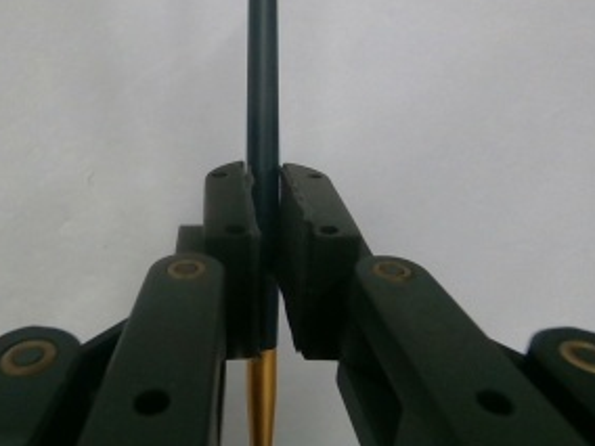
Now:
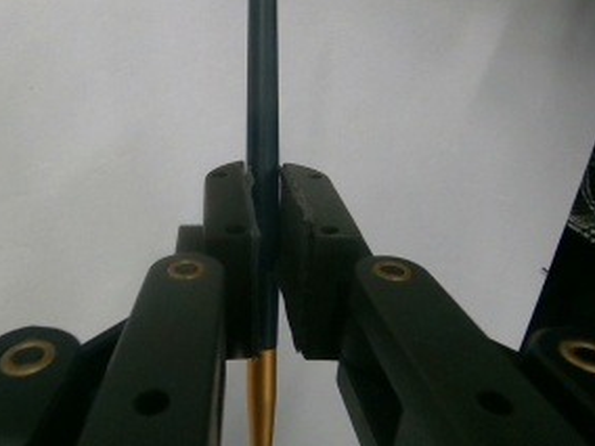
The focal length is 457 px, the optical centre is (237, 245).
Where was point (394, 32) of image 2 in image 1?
out of view
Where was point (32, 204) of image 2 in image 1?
[317, 29]
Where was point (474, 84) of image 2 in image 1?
out of view
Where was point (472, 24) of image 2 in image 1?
out of view
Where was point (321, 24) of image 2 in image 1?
out of view
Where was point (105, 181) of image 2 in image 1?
[396, 24]
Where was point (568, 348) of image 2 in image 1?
on the gripper
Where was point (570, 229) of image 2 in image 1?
out of view
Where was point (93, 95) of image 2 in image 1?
out of view
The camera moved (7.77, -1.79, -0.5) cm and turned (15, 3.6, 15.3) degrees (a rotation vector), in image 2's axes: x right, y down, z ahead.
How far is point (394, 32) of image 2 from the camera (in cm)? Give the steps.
Same point in image 1: out of view, so can't triangulate
Estimated depth ≈ 22.1 cm
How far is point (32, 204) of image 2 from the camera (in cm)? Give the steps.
Same point in image 1: (317, 29)
Lens distortion: small
Corrected for the turn = (317, 29) rotated by (-15, -3.6, -15.3) degrees = (243, 153)
Shift in x = 243 - 32 = 211 px
Pixels from centre = 243 - 237 = 6 px
Depth = (focal length × move right - pixels from centre × move ahead) / shift = (457 × 7.77 - 6 × (-0.5)) / 211 = (3550.89 - (-3)) / 211 = 3553.89 / 211 = 16.8 cm
